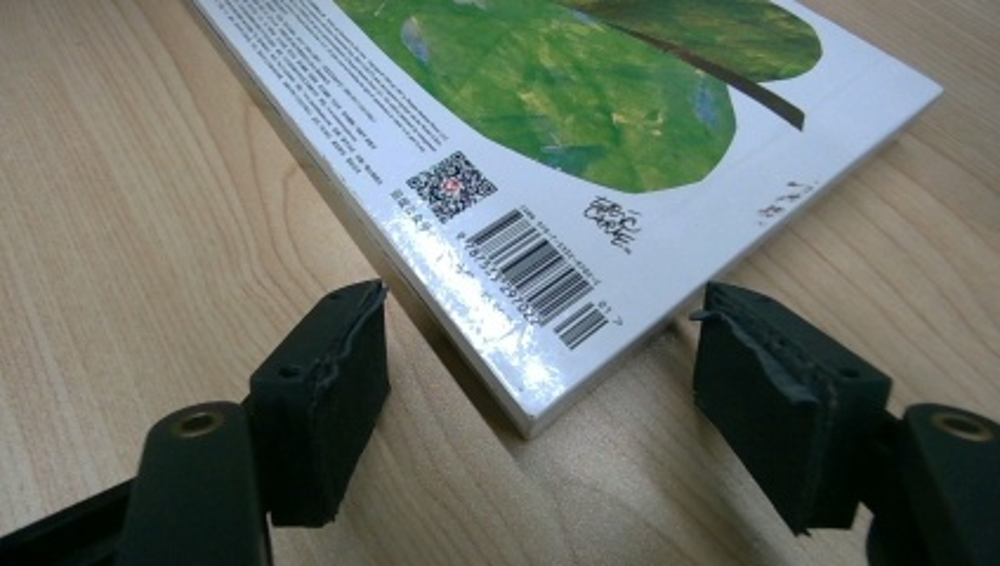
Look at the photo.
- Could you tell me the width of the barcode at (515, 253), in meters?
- 0.011 m
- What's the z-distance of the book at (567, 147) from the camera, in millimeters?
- 103 mm
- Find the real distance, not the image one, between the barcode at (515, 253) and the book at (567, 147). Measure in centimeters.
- 2.7 cm
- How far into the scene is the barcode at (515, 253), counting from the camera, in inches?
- 3.6 in
